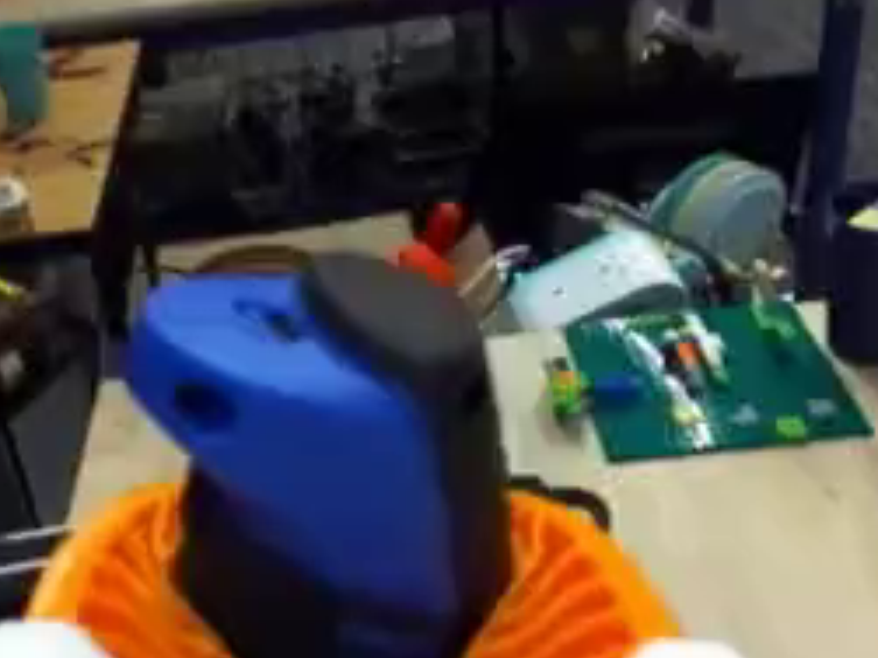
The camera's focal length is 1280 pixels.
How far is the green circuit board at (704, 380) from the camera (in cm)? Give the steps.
Real size: about 16.3 cm
Endpoints: (590, 393), (834, 367)
Size in the image = sqrt((834 - 590)^2 + (393 - 367)^2) = 245 px
Depth = focal length * real size / size in the image = 1280 * 16.3 / 245 = 85.2 cm
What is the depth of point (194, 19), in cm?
206.6
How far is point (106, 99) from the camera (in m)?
1.71
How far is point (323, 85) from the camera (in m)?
2.82
